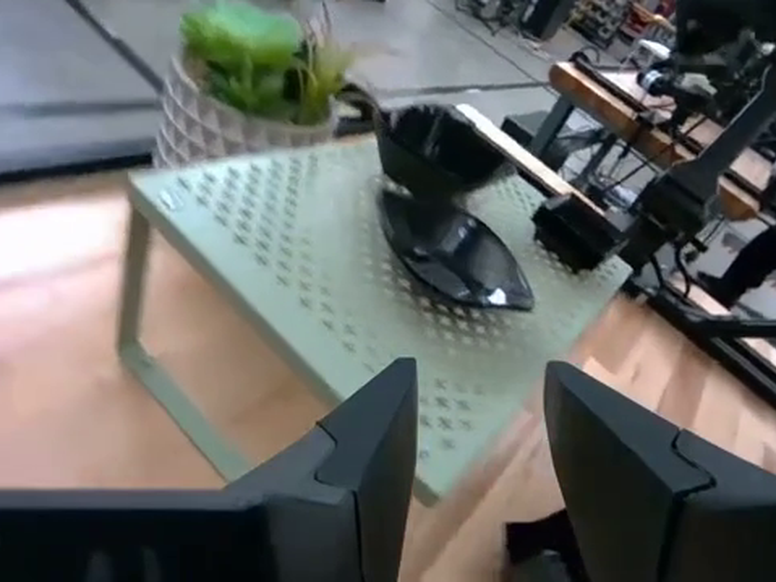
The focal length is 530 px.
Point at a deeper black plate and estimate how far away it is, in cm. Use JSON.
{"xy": [456, 256], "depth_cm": 29.9}
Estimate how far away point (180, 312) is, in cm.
38.6
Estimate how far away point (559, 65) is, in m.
1.754
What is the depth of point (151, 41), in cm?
228.8
